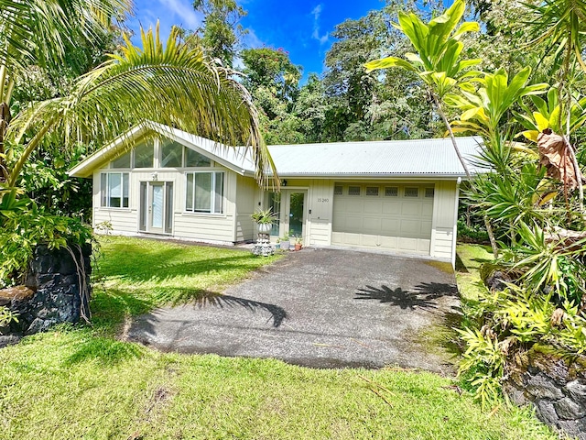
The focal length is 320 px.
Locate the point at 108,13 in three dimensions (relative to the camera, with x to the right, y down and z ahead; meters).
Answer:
(-1.73, -1.94, 3.00)

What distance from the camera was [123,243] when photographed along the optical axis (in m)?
10.9

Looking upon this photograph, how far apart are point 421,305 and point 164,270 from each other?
5340 millimetres

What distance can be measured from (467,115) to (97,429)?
4005 millimetres

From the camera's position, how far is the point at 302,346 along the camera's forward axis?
3.76m

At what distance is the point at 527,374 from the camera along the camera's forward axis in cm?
257

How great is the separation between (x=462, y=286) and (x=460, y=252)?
19.0ft

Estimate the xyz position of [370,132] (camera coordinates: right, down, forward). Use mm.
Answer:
(5279, -5966, 21797)

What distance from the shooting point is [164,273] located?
6844 mm

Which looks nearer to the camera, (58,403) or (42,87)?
(58,403)

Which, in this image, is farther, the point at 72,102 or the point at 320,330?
the point at 320,330

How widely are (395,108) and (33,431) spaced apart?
21.0m

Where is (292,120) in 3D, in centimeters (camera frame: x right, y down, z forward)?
(-3, -704, 2262)

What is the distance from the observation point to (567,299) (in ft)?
8.70

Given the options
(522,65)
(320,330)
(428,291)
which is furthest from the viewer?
(522,65)

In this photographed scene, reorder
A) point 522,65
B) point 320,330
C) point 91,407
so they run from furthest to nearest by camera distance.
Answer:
point 522,65, point 320,330, point 91,407

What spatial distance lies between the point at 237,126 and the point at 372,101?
19.7m

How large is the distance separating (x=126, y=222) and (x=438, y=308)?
12.2 metres

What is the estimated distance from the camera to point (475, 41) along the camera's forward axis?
1237 cm

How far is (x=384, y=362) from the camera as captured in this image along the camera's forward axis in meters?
3.42

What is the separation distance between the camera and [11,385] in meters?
2.75

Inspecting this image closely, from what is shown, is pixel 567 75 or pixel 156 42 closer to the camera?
pixel 567 75

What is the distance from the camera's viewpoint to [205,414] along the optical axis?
2.48 meters
